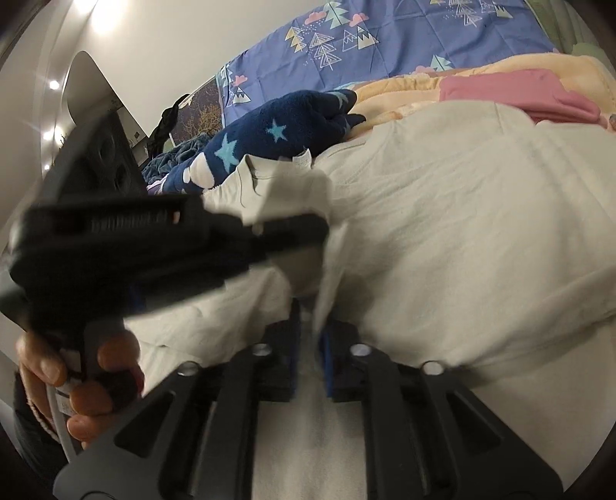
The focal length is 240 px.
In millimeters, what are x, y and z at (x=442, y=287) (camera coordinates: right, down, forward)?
(57, 19, 88)

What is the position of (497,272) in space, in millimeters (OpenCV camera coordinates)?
(79, 12, 75)

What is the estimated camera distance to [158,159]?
1.027 m

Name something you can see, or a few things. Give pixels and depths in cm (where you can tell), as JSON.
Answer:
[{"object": "peach blanket", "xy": [481, 73]}, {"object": "blue tree-print pillow", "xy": [385, 42]}, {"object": "navy star-patterned plush blanket", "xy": [285, 131], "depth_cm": 23.9}]

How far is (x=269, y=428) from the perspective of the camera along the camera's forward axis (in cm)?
8.5

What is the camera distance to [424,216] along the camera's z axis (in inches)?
4.60

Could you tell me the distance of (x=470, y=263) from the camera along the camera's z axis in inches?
3.39

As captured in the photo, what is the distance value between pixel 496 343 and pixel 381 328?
0.050 meters

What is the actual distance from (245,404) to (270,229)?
0.071 metres

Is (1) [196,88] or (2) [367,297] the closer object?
(2) [367,297]

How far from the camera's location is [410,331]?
85mm

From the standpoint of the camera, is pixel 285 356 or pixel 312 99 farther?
pixel 312 99

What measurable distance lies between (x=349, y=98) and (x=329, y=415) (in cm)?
38.6

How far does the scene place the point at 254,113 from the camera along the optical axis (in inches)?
10.20

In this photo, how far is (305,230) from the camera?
112 mm

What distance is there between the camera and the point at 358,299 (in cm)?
11.0

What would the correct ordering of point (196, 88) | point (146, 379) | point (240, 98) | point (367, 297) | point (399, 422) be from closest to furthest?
point (399, 422), point (367, 297), point (146, 379), point (240, 98), point (196, 88)
